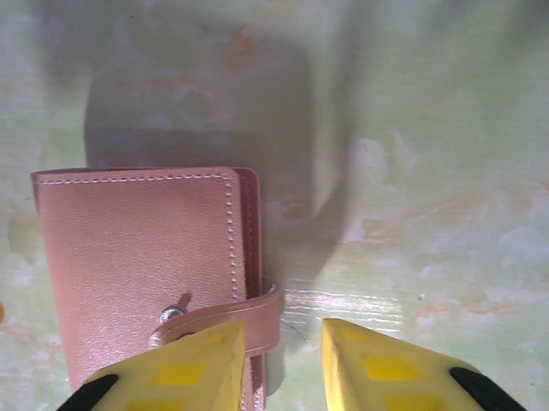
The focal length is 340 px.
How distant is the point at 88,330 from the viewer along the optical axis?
0.119 metres

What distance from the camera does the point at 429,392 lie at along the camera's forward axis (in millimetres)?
57

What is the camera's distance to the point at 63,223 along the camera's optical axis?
0.110 m

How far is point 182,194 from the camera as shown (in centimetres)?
10.6

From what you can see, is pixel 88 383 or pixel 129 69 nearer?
pixel 88 383

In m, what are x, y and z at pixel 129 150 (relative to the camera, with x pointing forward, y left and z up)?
(0.124, 0.055, 0.021)

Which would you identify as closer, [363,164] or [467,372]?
[467,372]

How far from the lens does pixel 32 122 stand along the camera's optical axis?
126mm

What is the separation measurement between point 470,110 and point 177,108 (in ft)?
0.325

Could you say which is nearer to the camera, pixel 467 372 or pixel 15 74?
pixel 467 372

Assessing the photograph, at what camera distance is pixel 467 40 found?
0.339 ft

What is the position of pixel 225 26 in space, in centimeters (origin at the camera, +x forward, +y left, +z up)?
(11.1, 1.7, 6.0)

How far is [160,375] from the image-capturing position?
66 millimetres

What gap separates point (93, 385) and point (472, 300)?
0.400 ft

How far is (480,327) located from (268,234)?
0.087 m

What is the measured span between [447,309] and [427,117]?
71 mm

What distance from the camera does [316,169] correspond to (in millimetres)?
118
